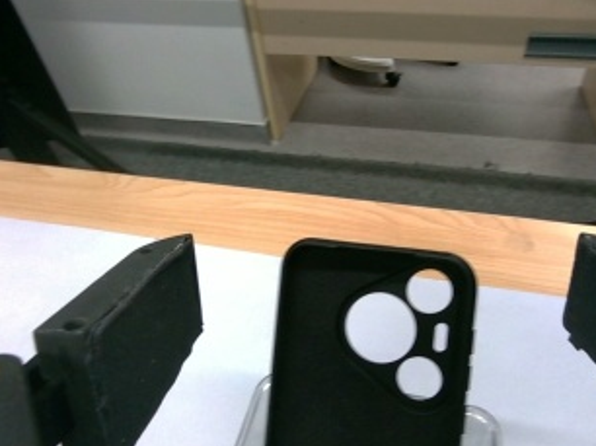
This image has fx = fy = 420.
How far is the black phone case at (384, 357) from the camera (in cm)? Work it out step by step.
Physical span ≈ 7.7 cm
Endpoints: (276, 347), (468, 366)
Span in pixels = sqrt((468 - 276)^2 + (366 - 347)^2) = 193 px
Depth = focal length * physical span / span in pixels = 420 * 7.7 / 193 = 16.8 cm
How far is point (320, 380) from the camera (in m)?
0.175
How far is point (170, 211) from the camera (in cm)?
40.3
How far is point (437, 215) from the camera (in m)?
0.379
